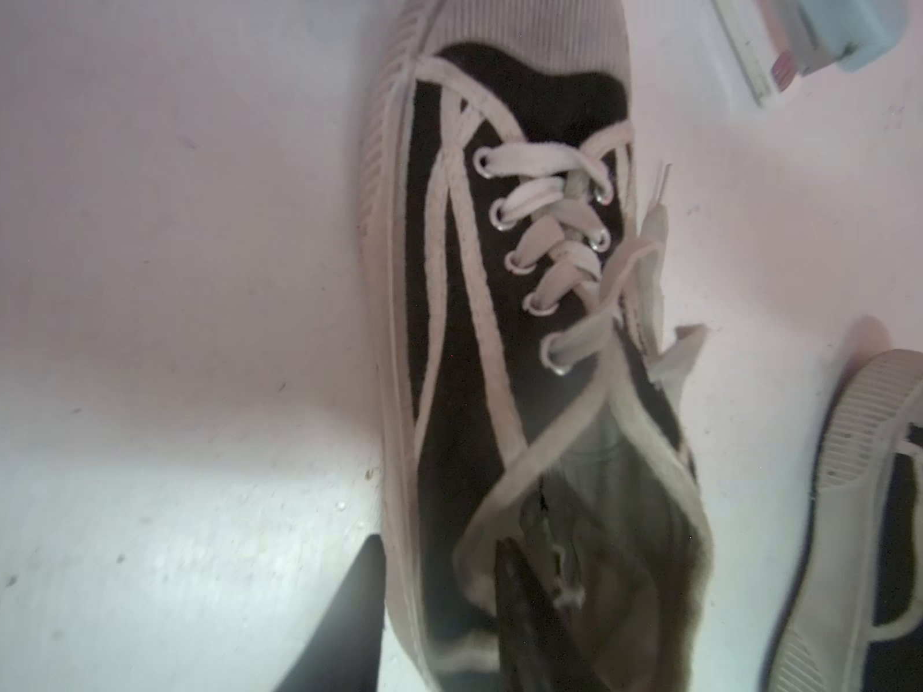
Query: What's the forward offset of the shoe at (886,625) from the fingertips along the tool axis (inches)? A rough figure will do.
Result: Something like 2 inches.
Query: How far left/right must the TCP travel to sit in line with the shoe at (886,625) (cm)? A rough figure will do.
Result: 24 centimetres to the right to line up with the shoe at (886,625).
